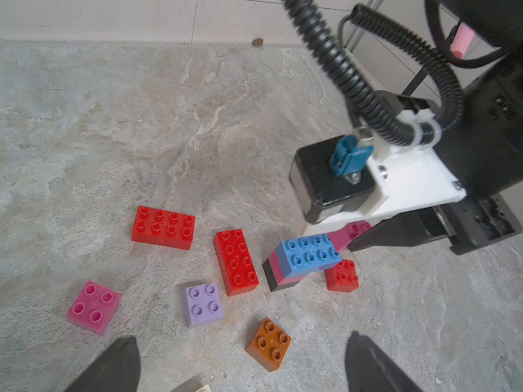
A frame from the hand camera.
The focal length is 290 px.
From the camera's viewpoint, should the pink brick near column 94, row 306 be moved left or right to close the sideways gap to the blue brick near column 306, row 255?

right

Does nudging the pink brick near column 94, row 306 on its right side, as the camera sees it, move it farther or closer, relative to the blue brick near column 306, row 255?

farther

